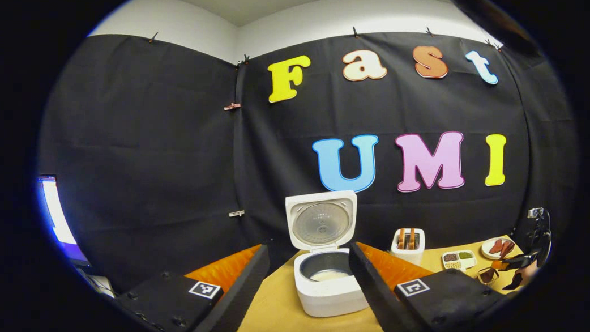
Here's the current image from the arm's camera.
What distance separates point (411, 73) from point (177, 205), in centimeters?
About 139cm.
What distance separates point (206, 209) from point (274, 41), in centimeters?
About 141cm.
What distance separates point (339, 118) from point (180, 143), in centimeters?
About 83cm.
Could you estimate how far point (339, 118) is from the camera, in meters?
Its depth is about 0.88m.
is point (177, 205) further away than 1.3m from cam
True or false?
false
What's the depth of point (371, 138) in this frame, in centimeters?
81cm or so.
